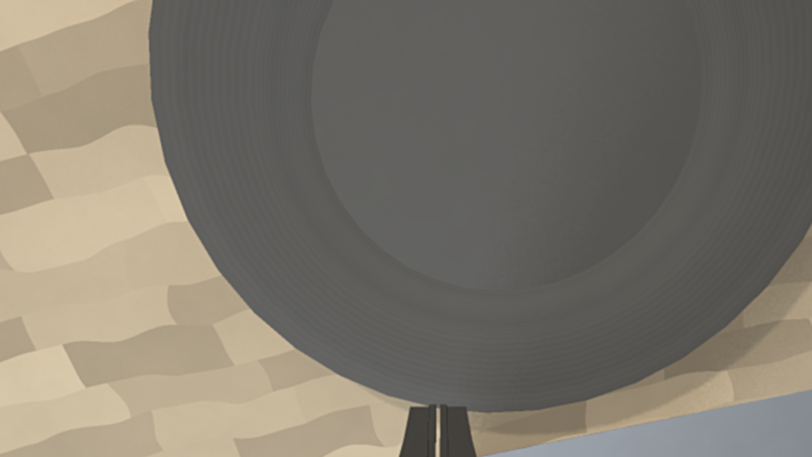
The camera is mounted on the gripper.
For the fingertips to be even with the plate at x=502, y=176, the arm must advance 143 millimeters.
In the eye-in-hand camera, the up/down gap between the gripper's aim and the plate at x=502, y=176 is 21 millimeters up.
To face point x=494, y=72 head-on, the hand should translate 22 millimeters to the right and 62 millimeters up.
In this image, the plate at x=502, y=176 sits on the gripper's right.
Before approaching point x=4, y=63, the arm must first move 167 millimeters to the left and 66 millimeters up.
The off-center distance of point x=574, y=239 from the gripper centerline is 59 millimeters to the right.
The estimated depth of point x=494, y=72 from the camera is 234 millimeters.
